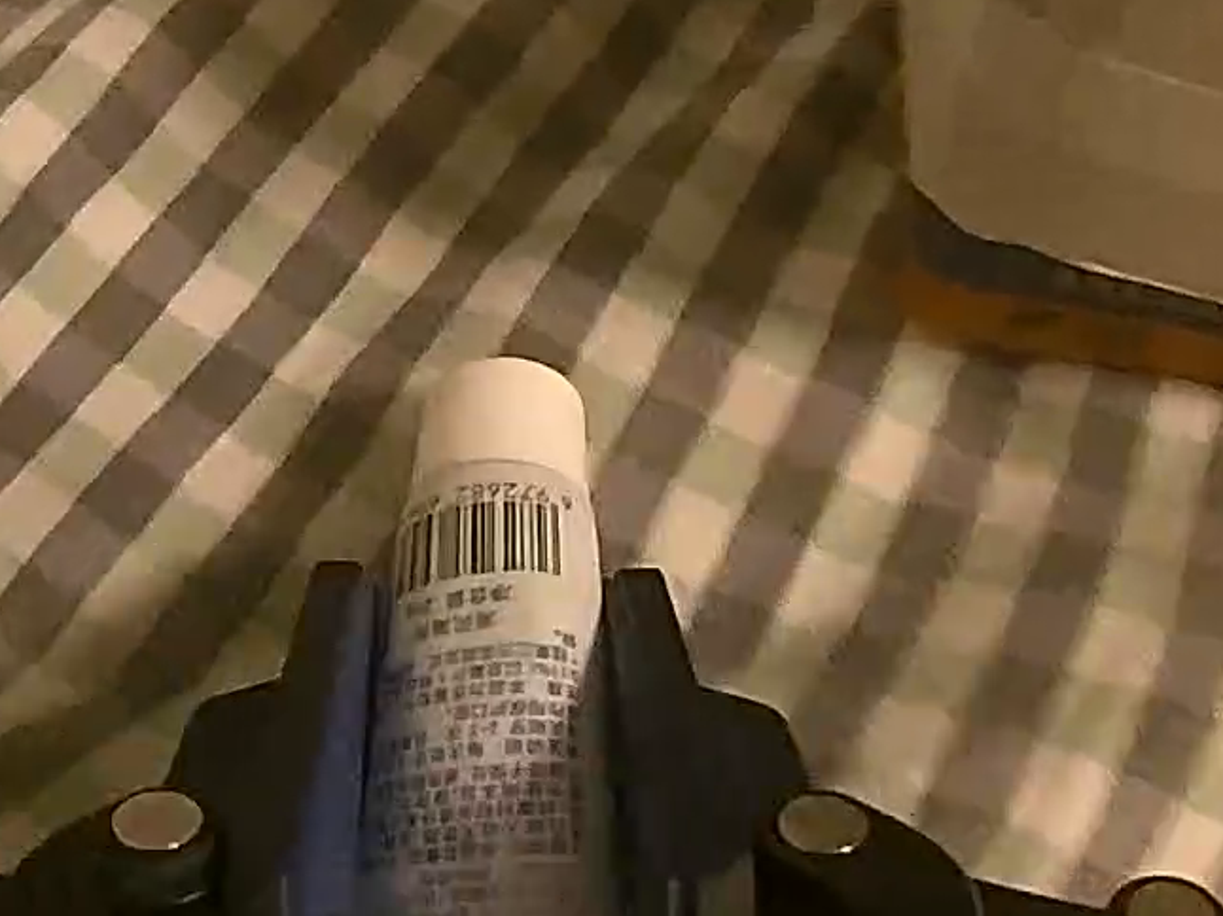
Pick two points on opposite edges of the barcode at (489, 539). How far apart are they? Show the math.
Physical size ≈ 1.7 cm
Edge pixels: (399, 552), (562, 529)
Size in pixels = √((562 - 399)² + (552 - 529)²) = 165 px
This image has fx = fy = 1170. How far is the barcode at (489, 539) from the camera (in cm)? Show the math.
Depth = focal length × physical size / size in pixels = 1170 × 1.7 / 165 = 12.1 cm
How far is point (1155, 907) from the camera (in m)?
0.066
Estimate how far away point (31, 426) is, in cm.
14.9
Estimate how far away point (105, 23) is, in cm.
16.2
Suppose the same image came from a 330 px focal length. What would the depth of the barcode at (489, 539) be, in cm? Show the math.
Depth = focal length × physical size / size in pixels = 330 × 1.7 / 165 = 3.4 cm
